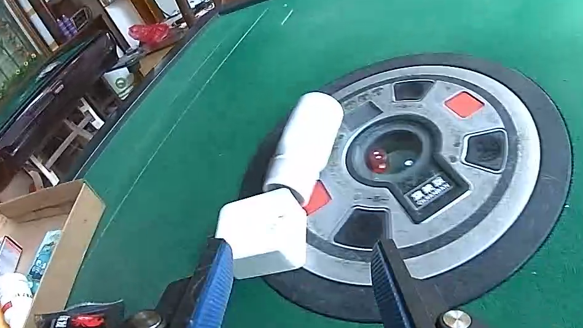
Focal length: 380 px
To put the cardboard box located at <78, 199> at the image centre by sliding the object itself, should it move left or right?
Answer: right
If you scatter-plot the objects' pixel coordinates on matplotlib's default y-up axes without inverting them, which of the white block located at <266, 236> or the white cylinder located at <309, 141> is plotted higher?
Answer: the white block
